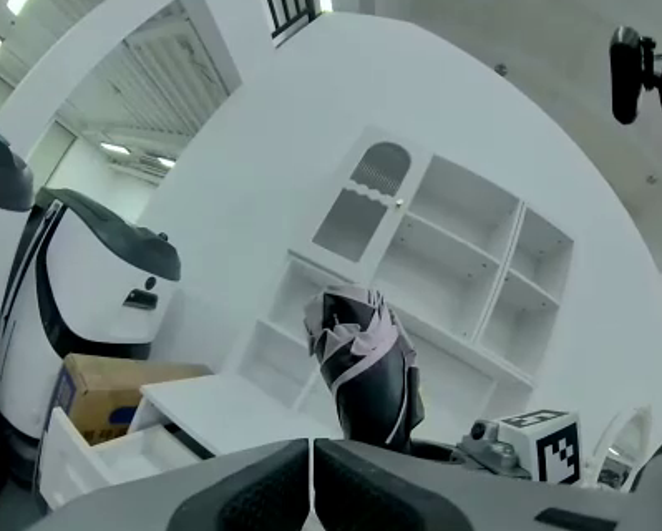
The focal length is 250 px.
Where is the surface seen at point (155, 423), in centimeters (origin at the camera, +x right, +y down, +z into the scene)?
(-51.1, 43.9, 52.5)

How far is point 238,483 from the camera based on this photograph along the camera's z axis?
0.05m

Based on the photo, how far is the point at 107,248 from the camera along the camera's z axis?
0.69 meters

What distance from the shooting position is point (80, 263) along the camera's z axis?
2.062ft

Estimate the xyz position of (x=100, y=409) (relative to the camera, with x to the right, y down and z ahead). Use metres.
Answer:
(-0.640, 0.366, 0.450)

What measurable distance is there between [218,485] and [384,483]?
5.1cm

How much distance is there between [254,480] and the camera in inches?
2.16

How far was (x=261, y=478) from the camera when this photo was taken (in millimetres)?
57

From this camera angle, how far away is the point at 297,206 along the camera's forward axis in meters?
1.20

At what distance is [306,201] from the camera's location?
120.2cm

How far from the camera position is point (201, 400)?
0.61 meters

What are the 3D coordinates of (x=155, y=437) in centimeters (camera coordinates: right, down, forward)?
(-50.2, 46.9, 50.0)

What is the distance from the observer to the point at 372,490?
57 mm
